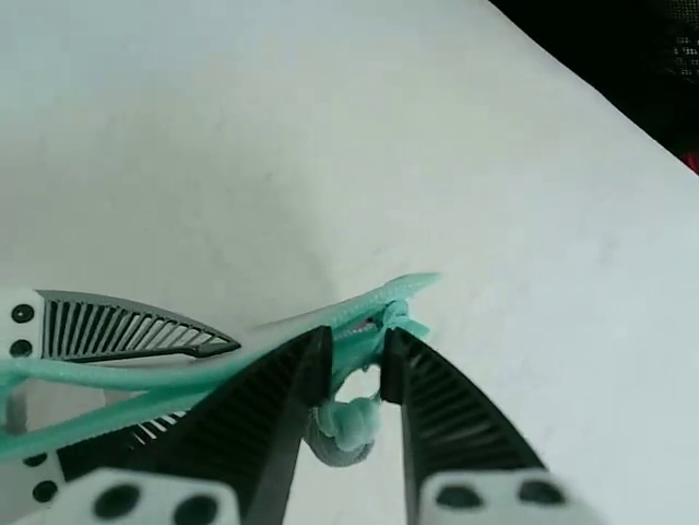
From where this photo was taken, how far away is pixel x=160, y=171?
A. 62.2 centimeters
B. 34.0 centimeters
B. 34.0 centimeters

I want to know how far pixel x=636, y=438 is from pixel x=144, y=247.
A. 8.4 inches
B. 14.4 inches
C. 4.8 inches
B. 14.4 inches

